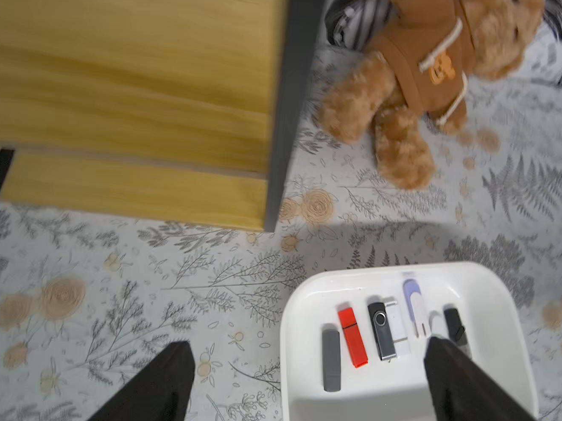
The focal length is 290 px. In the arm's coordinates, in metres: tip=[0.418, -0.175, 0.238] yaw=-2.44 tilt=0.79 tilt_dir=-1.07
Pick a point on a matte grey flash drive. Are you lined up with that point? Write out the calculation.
Matte grey flash drive: pixel (331, 360)
Spot straight below the gripper: (259, 303)
Gap right in the image ≈ 0.078 m
Gap up in the image ≈ -0.054 m
Image right, in the arm's axes = (cos(yaw), sin(yaw)) = (cos(-2.44), sin(-2.44)) = (-0.764, -0.645)
Image up, in the arm's axes = (-sin(yaw), cos(yaw)) = (0.645, -0.764)
Move = gap right * image right + gap up * image up = 0.078 * (-0.764, -0.645) + (-0.054) * (0.645, -0.764) = (-0.094, -0.009) m
New position = tip + move = (0.418, -0.175) + (-0.094, -0.009) = (0.324, -0.184) m
Length of the move = sqrt((-0.094)^2 + (-0.009)^2) = 0.094 m
Lined up (within 0.02 m)? 0.094 >= 0.02, so no
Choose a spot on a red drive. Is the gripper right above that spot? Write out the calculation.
Red drive: pixel (346, 316)
Spot straight below the gripper: (259, 303)
Gap right in the image ≈ 0.097 m
Gap up in the image ≈ -0.014 m
Image right, in the arm's axes = (cos(yaw), sin(yaw)) = (cos(-2.44), sin(-2.44)) = (-0.764, -0.645)
Image up, in the arm's axes = (-sin(yaw), cos(yaw)) = (0.645, -0.764)
Move = gap right * image right + gap up * image up = 0.097 * (-0.764, -0.645) + (-0.014) * (0.645, -0.764) = (-0.083, -0.052) m
New position = tip + move = (0.418, -0.175) + (-0.083, -0.052) = (0.335, -0.227) m
Length of the move = sqrt((-0.083)^2 + (-0.052)^2) = 0.098 m
Lined up (within 0.02 m)? 0.098 >= 0.02, so no
